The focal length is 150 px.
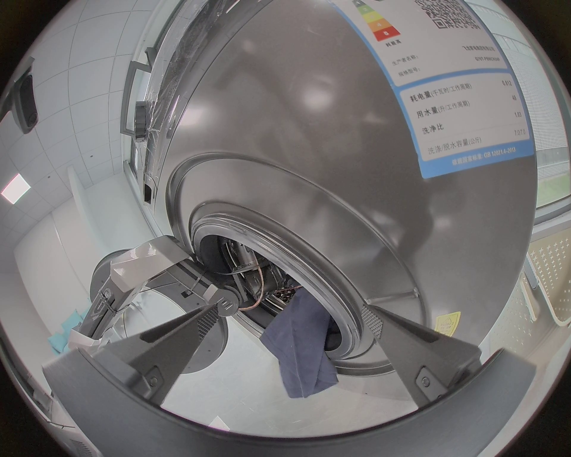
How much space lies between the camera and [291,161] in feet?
0.267

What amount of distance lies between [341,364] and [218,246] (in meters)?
0.330

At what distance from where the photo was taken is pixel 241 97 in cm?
7.2

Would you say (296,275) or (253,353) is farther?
(253,353)

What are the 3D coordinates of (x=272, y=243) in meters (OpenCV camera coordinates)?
(-0.012, 0.013, 0.133)

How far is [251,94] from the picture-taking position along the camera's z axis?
2.69 inches

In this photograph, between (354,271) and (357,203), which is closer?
(357,203)

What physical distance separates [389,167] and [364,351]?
0.219 m

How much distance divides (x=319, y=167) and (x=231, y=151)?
6.5 cm

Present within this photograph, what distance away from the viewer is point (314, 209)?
93mm

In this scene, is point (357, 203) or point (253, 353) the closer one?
point (357, 203)

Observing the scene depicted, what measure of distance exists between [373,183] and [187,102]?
0.146 metres

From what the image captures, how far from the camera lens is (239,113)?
78mm

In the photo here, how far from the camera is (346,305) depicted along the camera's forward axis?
0.416ft

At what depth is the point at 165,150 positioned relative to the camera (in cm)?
14.2

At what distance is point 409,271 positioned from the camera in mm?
75

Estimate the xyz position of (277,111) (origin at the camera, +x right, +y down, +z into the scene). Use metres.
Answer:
(-0.004, -0.060, 0.068)
